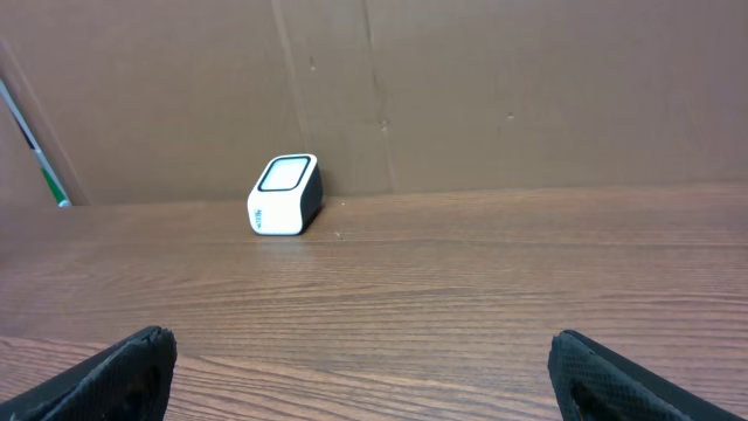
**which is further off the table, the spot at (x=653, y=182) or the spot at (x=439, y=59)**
spot at (x=439, y=59)

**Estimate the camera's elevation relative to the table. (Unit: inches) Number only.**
10.2

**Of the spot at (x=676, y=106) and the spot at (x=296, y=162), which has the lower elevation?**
spot at (x=296, y=162)

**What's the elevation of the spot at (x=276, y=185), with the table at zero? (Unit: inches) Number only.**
2.6

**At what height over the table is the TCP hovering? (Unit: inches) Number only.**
7.4

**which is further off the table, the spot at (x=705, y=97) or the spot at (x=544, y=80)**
spot at (x=544, y=80)

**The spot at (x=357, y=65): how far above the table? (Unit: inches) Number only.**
8.3

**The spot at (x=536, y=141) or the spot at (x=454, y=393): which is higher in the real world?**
spot at (x=536, y=141)

